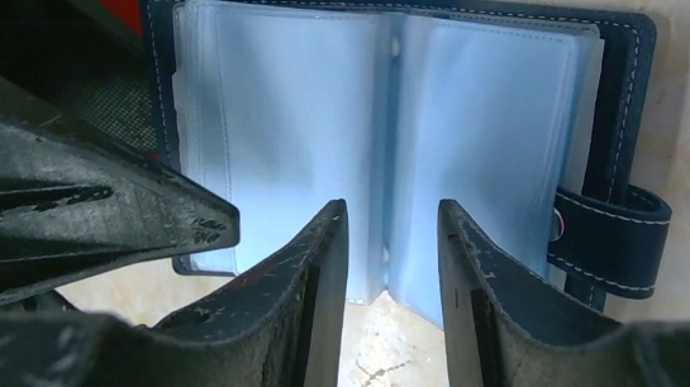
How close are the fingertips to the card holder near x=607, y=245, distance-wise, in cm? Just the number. 5.5
